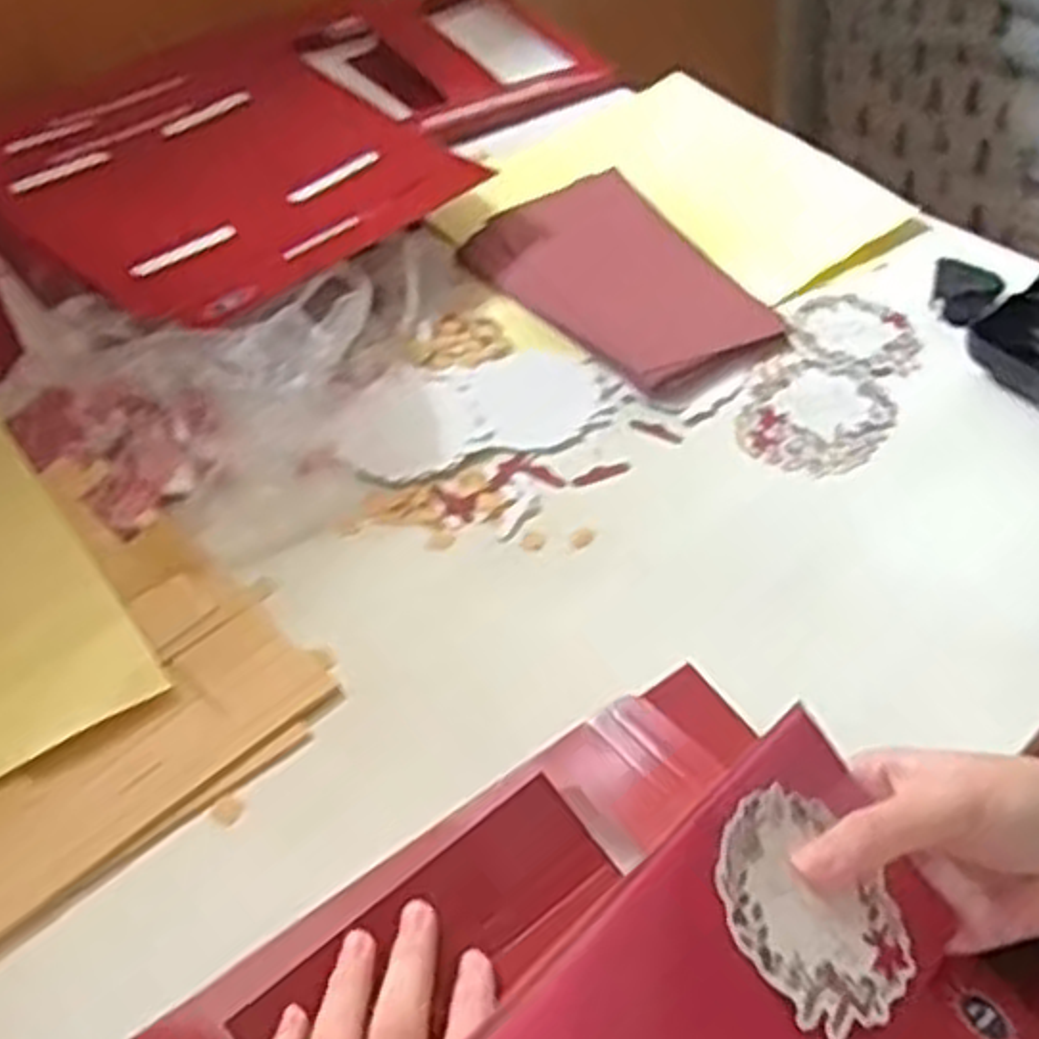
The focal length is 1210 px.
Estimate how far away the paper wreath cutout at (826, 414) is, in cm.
60.2
